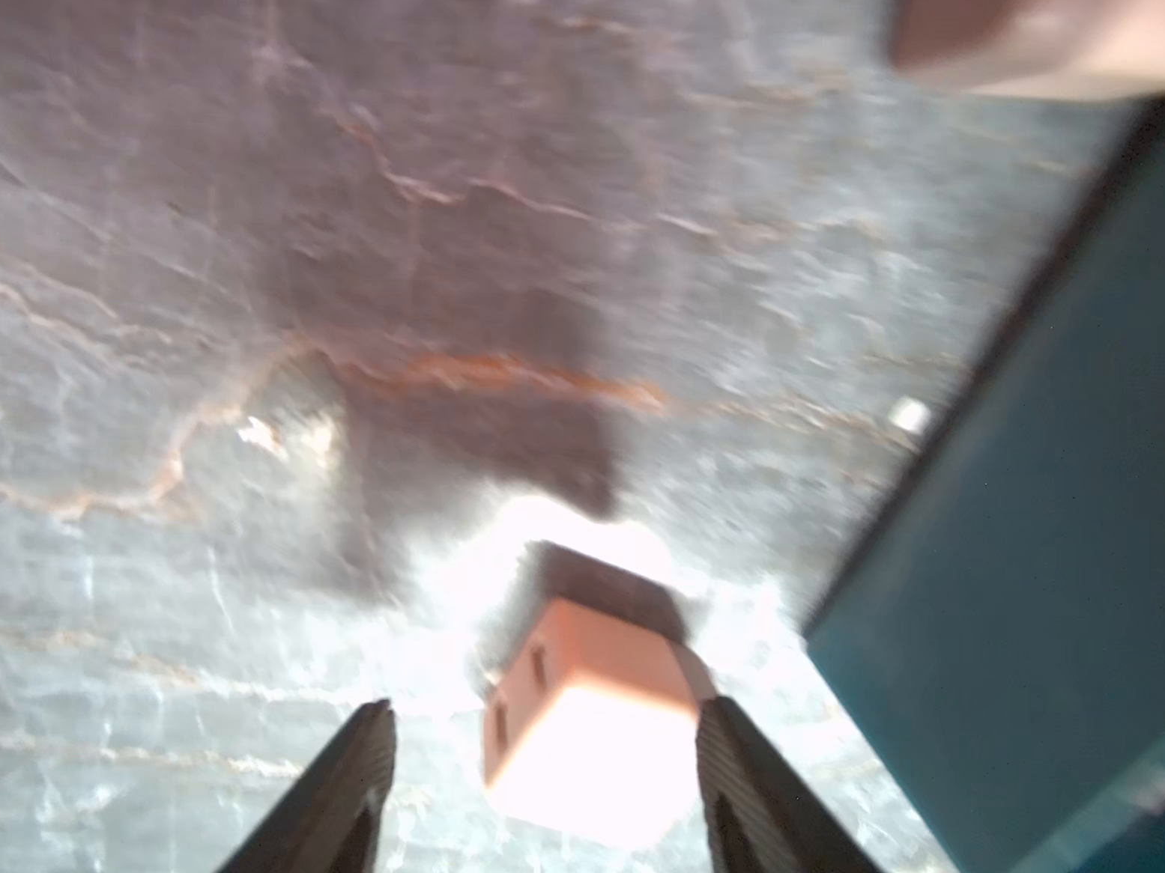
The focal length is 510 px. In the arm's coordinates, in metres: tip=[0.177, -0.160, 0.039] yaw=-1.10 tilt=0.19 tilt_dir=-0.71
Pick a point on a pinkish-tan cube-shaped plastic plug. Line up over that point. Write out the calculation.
Pinkish-tan cube-shaped plastic plug: at (593, 705)
Spot straight below the gripper: (537, 675)
Gap right in the image ≈ 0.011 m
Gap up in the image ≈ -0.005 m
Image right, in the arm's axes = (cos(yaw), sin(yaw)) = (cos(-1.10), sin(-1.10)) = (0.454, -0.891)
Image up, in the arm's axes = (-sin(yaw), cos(yaw)) = (0.891, 0.454)
Move = gap right × image right + gap up × image up = 0.011 × (0.454, -0.891) + (-0.005) × (0.891, 0.454) = (0.001, -0.012) m
Goal = tip + move = (0.177, -0.160) + (0.001, -0.012) = (0.178, -0.172) m
Length of the move = √(0.001² + (-0.012)²) = 0.012 m
Lined up before the move (within 0.02 m)? 0.012 < 0.02, so yes
